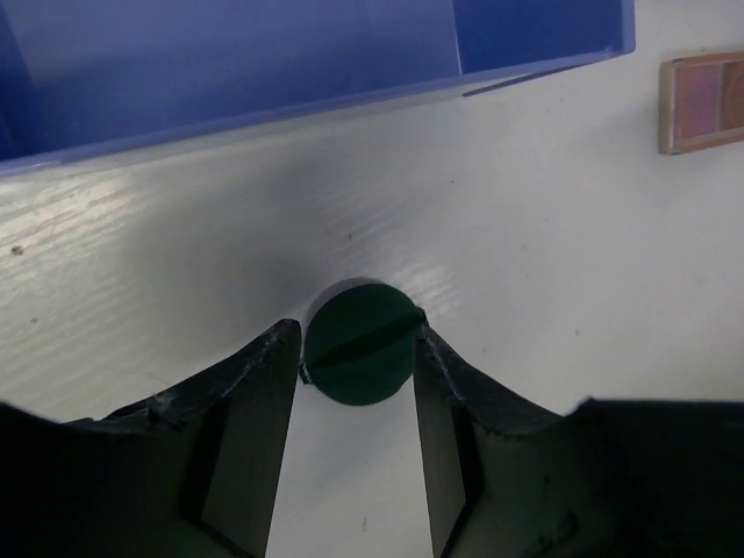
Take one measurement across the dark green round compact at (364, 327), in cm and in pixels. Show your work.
Real size: about 5.2 cm
Edge pixels: (347, 403), (374, 284)
Apparent size = sqrt((374 - 347)^2 + (403 - 284)^2) = 122 px
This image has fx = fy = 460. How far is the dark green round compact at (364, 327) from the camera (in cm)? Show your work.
Depth = focal length * real size / apparent size = 460 * 5.2 / 122 = 19.6 cm
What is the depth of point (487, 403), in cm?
8.2
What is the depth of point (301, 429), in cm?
19.1
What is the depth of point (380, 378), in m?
0.196
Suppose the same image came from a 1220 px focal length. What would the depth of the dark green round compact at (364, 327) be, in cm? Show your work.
Depth = focal length * real size / apparent size = 1220 * 5.2 / 122 = 52.0 cm
